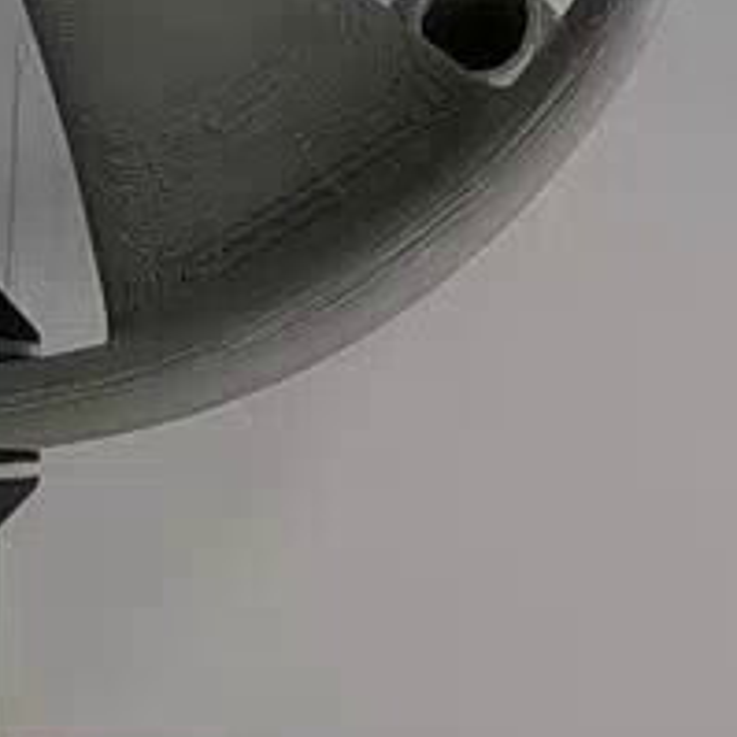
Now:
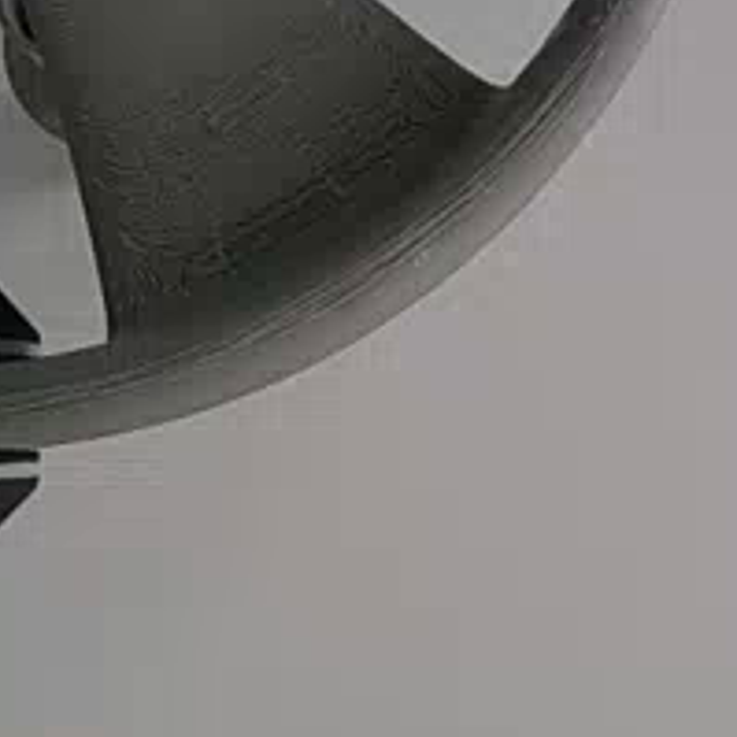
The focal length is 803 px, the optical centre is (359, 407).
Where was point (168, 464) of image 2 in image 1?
[456, 485]
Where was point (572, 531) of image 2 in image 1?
out of view
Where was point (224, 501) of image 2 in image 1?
[511, 524]
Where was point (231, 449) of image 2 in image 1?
[520, 472]
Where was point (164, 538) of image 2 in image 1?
[450, 560]
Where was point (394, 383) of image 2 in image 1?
[689, 407]
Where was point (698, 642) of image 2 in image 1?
out of view
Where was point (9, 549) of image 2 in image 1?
[293, 567]
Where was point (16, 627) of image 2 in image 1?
[299, 644]
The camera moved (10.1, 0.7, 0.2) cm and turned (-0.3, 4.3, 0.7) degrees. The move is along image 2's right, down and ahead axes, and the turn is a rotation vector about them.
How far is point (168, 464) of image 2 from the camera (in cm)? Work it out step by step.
In image 1: (456, 485)
Lens distortion: small
With the camera's turn undone = (456, 485) rotated by (0.3, -4.3, -0.7) degrees = (396, 479)
Disparity in x = 396 - 168 = 228 px
Pixels from centre = 396 - 359 = 37 px
Depth = (focal length * move right - pixels from centre * move ahead) / disparity = (803 * 10.1 - 37 * 0.2) / 228 = (8110.3 - 7.4) / 228 = 8102.9 / 228 = 35.5 cm
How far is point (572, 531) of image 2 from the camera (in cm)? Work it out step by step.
In image 1: out of view, so can't triangulate
Estimated depth: about 35.6 cm
